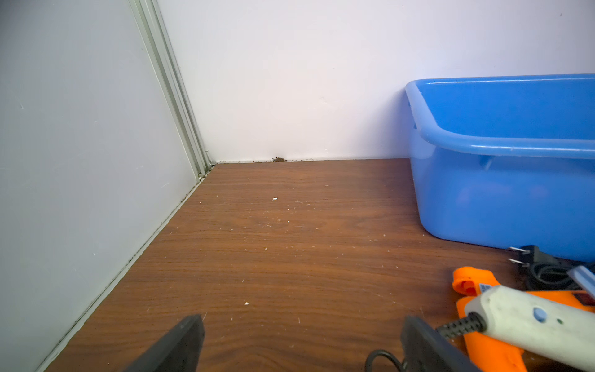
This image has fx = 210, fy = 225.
| the orange glue gun seen at <473, 283> depth estimate | 19.0 cm. |
| nearer of pixel <490, 115> and pixel <83, 183> | Pixel <83, 183>. |
| pixel <456, 156> vs pixel <422, 277> closest | Pixel <456, 156>. |
| more distant of pixel <267, 77> / pixel <122, 93> | Pixel <267, 77>. |
| measured depth of pixel <122, 189> | 32.3 cm. |
